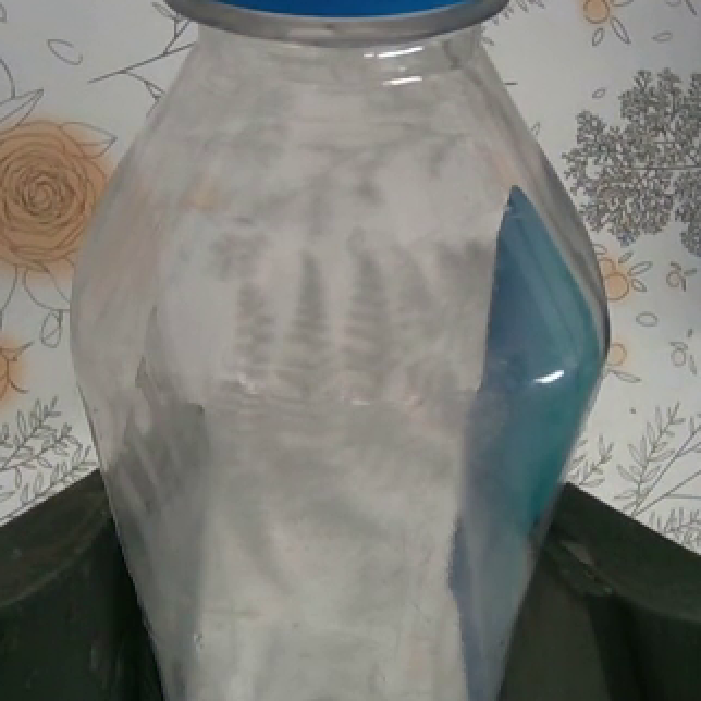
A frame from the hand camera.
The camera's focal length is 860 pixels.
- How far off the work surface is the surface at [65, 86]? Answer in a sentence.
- Relative to the work surface, the height of the surface at [65, 86] is 0 mm.
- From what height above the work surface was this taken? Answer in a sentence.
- The lens's height over the work surface is 269 mm.
